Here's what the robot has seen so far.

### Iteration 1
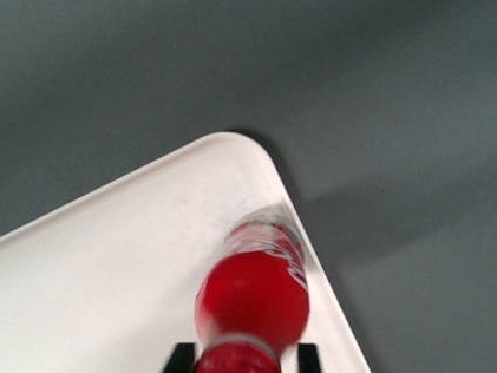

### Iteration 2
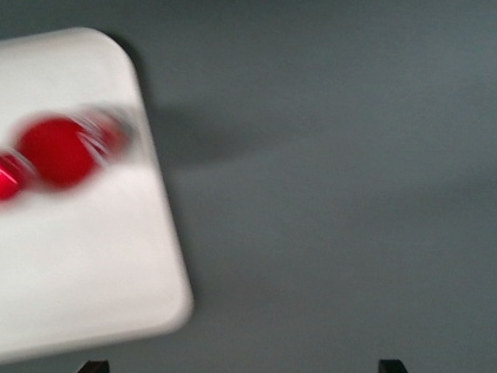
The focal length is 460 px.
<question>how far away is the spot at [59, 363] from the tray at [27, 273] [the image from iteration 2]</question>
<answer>approx. 9.7cm</answer>
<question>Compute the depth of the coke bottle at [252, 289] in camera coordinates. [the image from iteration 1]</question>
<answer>approx. 17.1cm</answer>
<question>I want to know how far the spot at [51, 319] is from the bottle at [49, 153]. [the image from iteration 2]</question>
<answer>approx. 22.2cm</answer>
